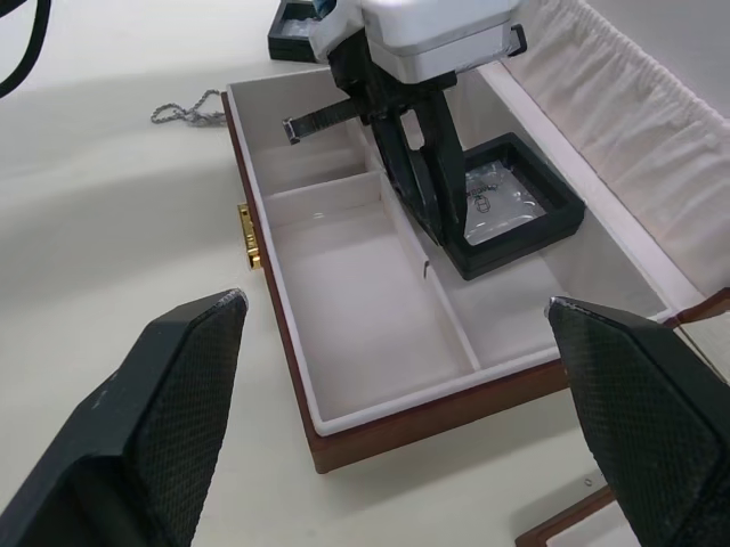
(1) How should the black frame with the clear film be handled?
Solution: Grip it gently by its rigid black edges and avoid pressing on the clear film.
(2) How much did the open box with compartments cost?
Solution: Can't tell from the photo.
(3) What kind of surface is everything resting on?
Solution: Everything is resting on a smooth, pale, off-white surface.
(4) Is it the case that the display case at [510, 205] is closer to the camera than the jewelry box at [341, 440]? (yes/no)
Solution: no
